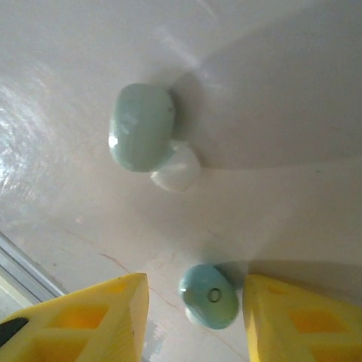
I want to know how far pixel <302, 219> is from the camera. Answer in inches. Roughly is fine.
Roughly 3 inches from the viewpoint.
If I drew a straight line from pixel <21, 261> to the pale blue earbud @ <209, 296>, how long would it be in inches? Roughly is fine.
Roughly 6 inches in a straight line.
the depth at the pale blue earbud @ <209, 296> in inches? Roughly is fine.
Estimated at 3 inches.
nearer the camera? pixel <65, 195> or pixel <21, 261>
It looks like pixel <65, 195> is nearer.
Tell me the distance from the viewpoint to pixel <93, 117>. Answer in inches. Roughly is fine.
Approximately 3 inches.
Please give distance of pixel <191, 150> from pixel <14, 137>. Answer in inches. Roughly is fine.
Just about 3 inches.
